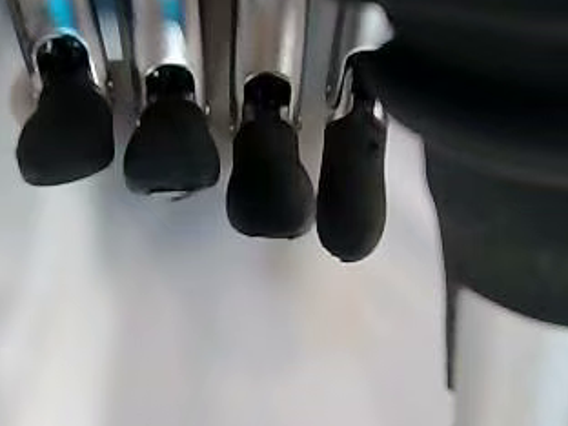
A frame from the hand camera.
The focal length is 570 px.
- the spot at pixel 528,223/the spot at pixel 237,55 farther from lens: spot at pixel 237,55
- the spot at pixel 534,372/the spot at pixel 133,204 farther from lens: spot at pixel 133,204
- the spot at pixel 330,13/the spot at pixel 466,257 farther from lens: spot at pixel 330,13
- 3D dist the spot at pixel 534,372 to the spot at pixel 486,348 (cm): 0.6
